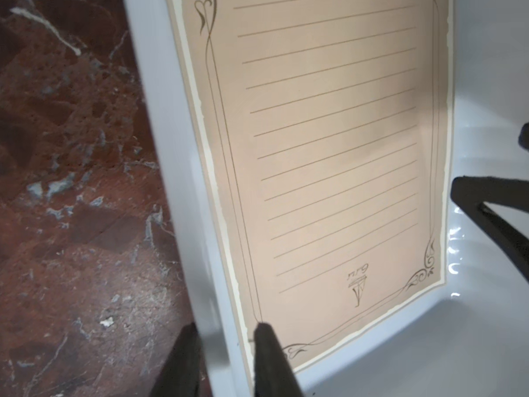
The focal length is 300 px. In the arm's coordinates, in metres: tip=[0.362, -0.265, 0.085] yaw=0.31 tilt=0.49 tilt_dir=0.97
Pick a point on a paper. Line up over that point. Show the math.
Paper: at (309, 3)
Spot straight below the gripper: (228, 338)
Gap right in the image: about 0.072 m
Gap up in the image: about 0.121 m
Image right, in the arm's axes = (cos(yaw), sin(yaw)) = (cos(0.31), sin(0.31)) = (0.952, 0.305)
Image up, in the arm's axes = (-sin(yaw), cos(yaw)) = (-0.305, 0.952)
Move = gap right * image right + gap up * image up = 0.072 * (0.952, 0.305) + 0.121 * (-0.305, 0.952) = (0.032, 0.137) m
New position = tip + move = (0.362, -0.265) + (0.032, 0.137) = (0.394, -0.128) m
Distance to move = sqrt(0.032^2 + 0.137^2) = 0.141 m
Lined up before moving (within 0.02 m)? 0.141 >= 0.02, so no
